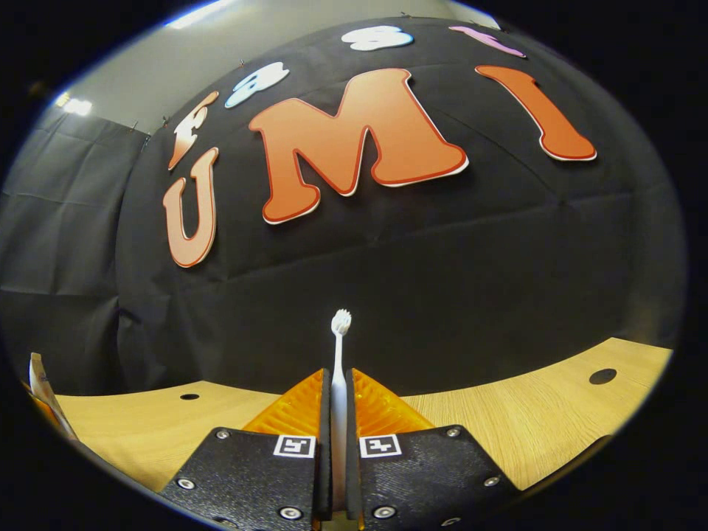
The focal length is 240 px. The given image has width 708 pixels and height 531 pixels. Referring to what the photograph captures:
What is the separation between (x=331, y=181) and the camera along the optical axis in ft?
1.137

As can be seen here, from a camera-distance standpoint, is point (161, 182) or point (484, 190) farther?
point (161, 182)

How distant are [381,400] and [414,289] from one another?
0.782ft

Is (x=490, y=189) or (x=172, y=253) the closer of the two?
(x=490, y=189)

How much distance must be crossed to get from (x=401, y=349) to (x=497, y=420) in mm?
195

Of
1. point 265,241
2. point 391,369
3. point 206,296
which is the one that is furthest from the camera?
point 206,296

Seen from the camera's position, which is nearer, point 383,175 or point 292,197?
point 383,175

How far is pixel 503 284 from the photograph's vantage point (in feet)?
0.918

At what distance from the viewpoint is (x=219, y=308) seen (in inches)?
17.97

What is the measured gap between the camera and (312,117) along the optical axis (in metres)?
0.348

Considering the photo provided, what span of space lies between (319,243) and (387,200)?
128 millimetres

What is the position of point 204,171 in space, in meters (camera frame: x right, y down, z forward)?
(-0.361, -0.269, 0.455)

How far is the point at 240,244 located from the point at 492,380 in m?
0.527

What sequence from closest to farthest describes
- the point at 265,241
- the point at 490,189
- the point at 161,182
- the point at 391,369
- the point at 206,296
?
the point at 490,189
the point at 391,369
the point at 265,241
the point at 206,296
the point at 161,182

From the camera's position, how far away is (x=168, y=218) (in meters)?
0.525

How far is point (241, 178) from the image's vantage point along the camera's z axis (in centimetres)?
41.1

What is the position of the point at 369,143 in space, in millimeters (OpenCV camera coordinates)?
(27, -214, 322)

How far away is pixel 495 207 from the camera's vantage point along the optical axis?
0.904 feet

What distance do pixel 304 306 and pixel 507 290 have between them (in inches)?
12.48

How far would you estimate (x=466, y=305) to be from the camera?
29.9cm

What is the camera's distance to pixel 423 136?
29.5 centimetres

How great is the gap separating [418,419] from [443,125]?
1.298 ft

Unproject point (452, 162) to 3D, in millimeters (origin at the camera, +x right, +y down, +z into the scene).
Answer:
(142, -165, 286)
